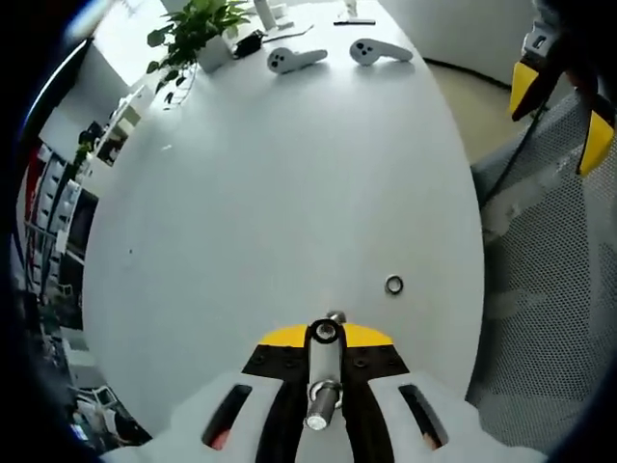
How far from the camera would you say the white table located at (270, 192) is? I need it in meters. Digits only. 0.241
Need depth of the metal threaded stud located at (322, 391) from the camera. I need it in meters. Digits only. 0.147
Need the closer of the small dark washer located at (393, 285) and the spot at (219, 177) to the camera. small dark washer located at (393, 285)
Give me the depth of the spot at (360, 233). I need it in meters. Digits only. 0.204
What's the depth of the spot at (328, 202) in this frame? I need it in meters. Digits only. 0.222
